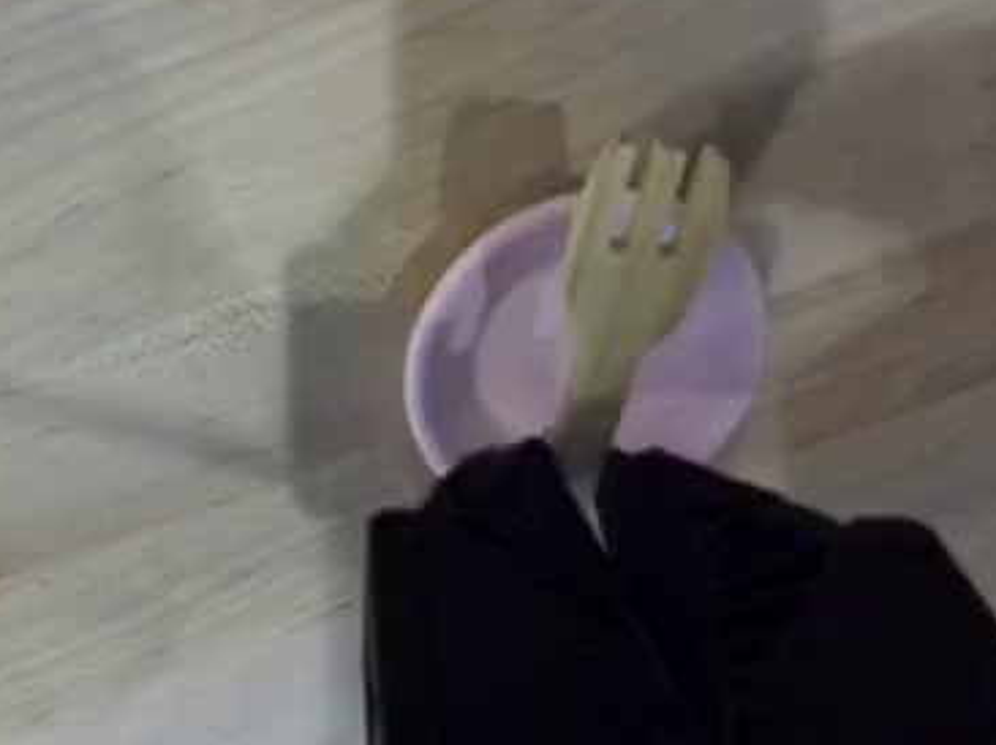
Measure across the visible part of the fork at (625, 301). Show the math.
Physical size ≈ 2.4 cm
Edges: (565, 272), (675, 325)
Size in the image = √((675 − 565)² + (325 − 272)²) = 122 px
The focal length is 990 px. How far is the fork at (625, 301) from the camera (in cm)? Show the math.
Depth = focal length × physical size / size in the image = 990 × 2.4 / 122 = 19.5 cm
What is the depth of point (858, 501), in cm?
25.5
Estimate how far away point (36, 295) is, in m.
0.20
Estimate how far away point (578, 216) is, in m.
0.19
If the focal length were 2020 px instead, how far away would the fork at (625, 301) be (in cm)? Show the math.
Depth = focal length × physical size / size in the image = 2020 × 2.4 / 122 = 39.7 cm
